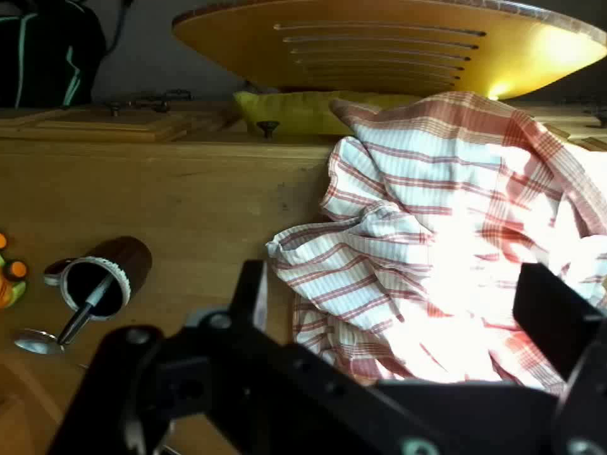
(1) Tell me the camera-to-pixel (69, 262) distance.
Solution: 0.518 m.
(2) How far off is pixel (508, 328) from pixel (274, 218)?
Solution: 0.282 m.
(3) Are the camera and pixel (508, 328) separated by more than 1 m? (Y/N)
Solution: N.
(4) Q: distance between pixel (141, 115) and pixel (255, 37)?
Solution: 0.241 m.
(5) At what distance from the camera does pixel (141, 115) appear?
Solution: 0.648 m.
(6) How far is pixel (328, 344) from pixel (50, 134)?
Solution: 0.411 m.
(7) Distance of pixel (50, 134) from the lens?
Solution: 0.545 m.
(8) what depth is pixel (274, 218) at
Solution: 0.527 m.
